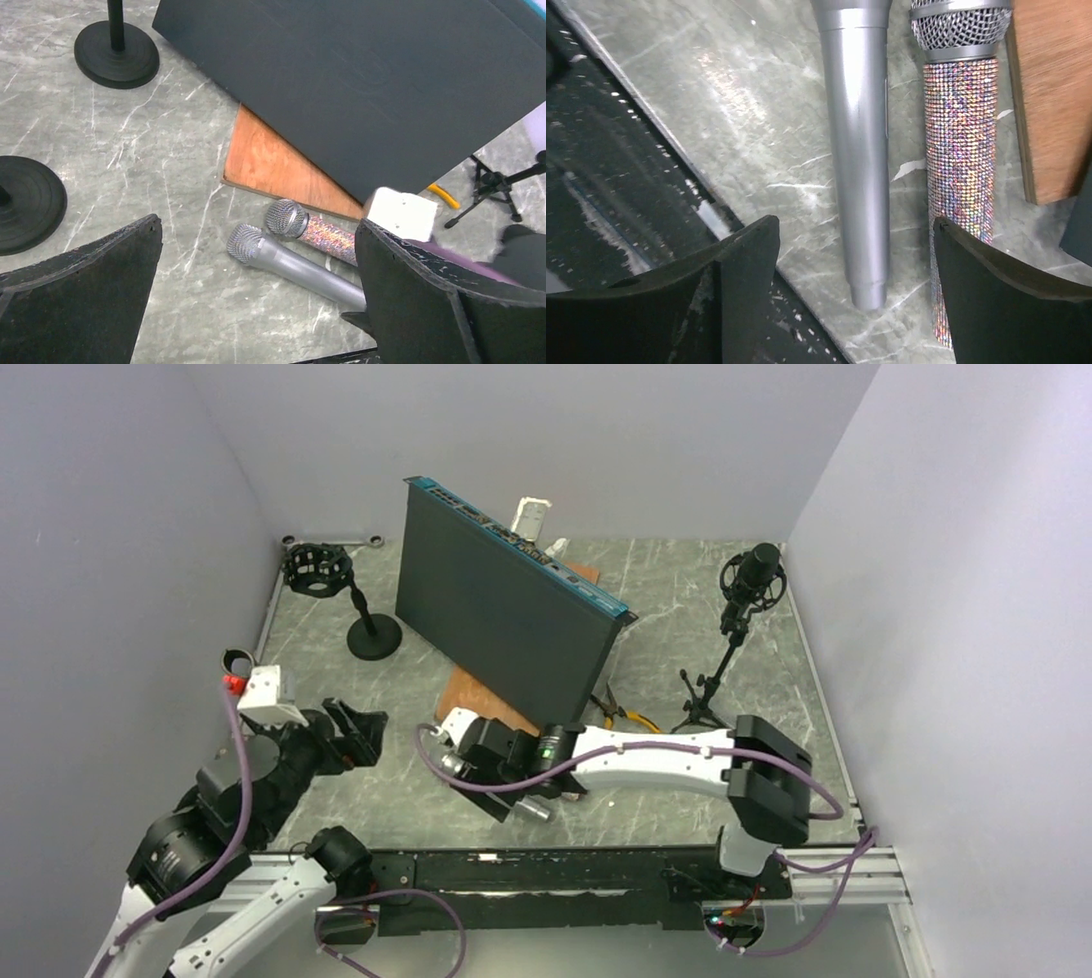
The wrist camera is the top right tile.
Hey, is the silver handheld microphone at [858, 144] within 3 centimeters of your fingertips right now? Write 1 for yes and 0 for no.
0
